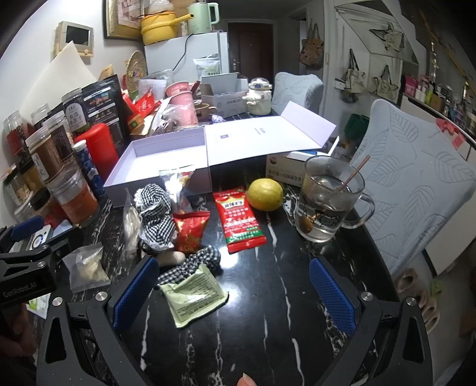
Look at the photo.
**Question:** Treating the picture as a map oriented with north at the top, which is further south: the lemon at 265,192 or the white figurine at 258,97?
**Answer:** the lemon

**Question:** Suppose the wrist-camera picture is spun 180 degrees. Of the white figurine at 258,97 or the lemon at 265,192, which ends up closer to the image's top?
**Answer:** the lemon

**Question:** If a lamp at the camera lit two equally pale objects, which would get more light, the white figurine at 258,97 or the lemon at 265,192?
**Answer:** the lemon

